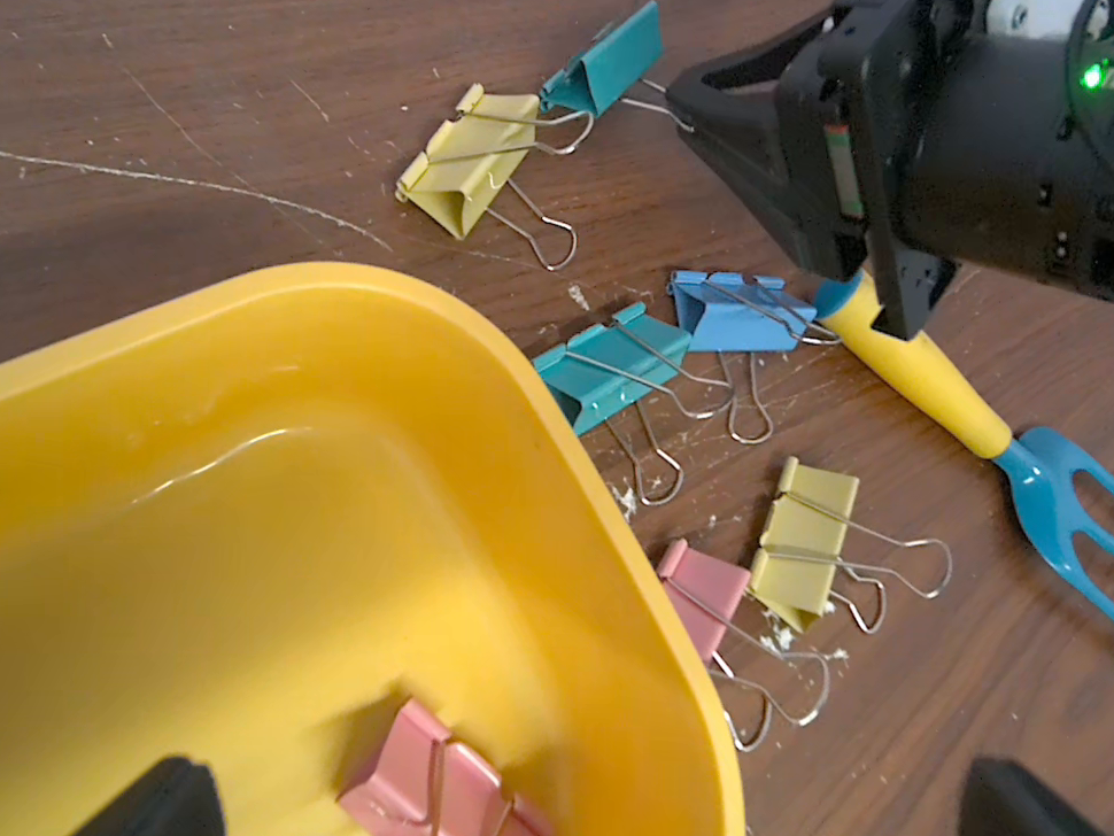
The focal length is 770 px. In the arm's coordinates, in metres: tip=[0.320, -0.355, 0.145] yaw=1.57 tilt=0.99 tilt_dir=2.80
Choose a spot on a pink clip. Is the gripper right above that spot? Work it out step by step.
Pink clip: pixel (441, 818)
Going straight down, the gripper lands at: (359, 741)
Gap right in the image ≈ 0.018 m
Gap up in the image ≈ -0.015 m
Image right, in the arm's axes = (cos(yaw), sin(yaw)) = (cos(1.57), sin(1.57)) = (0.001, 1.000)
Image up, in the arm's axes = (-sin(yaw), cos(yaw)) = (-1.000, 0.001)
Move = gap right · image right + gap up · image up = 0.018 · (0.001, 1.000) + (-0.015) · (-1.000, 0.001) = (0.015, 0.018) m
Goal = tip + move = (0.320, -0.355) + (0.015, 0.018) = (0.335, -0.337) m
Length of the move = √(0.015² + 0.018²) = 0.023 m
Lined up (within 0.02 m)? 0.023 ≥ 0.02, so no
